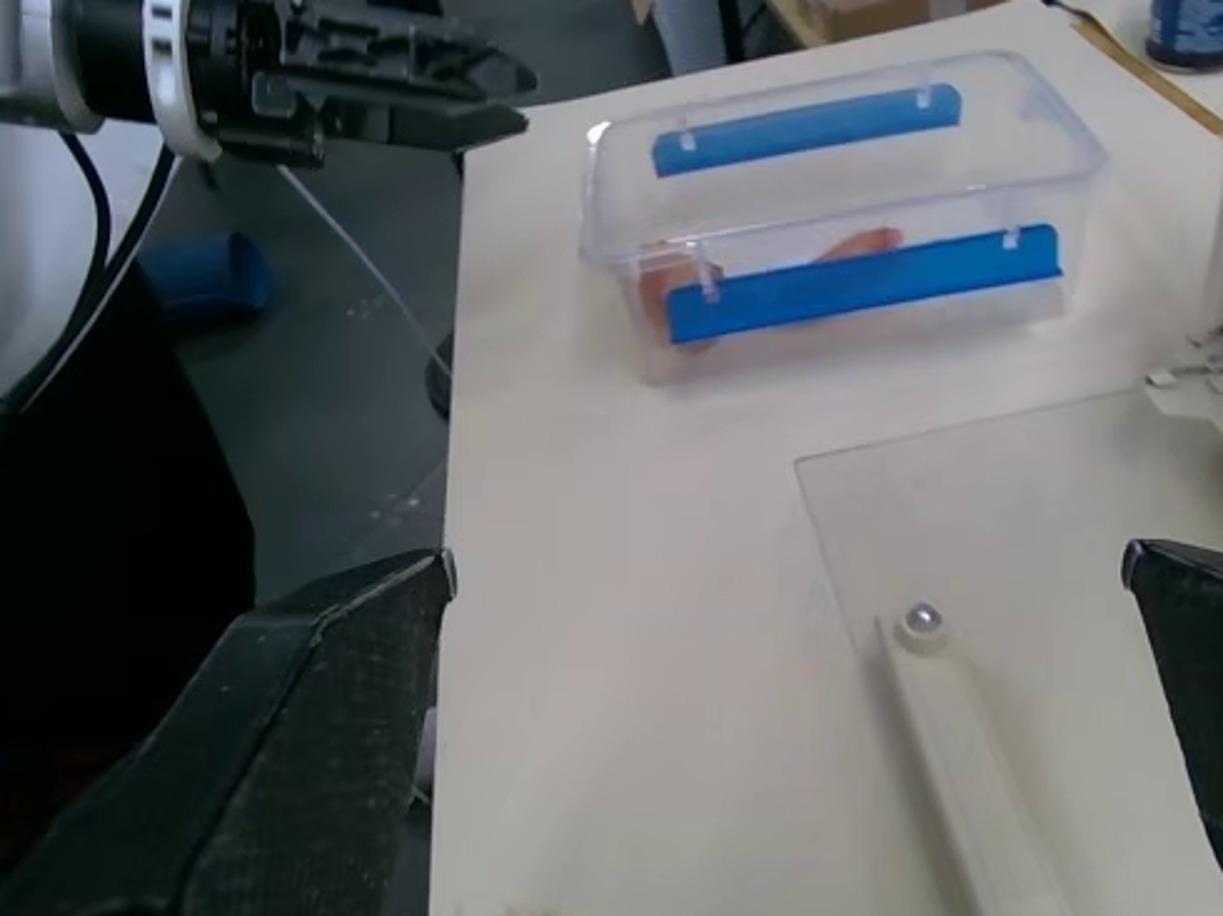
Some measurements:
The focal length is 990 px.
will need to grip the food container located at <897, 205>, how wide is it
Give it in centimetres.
~18.8 centimetres
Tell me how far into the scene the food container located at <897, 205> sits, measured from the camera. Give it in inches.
~14.4 inches
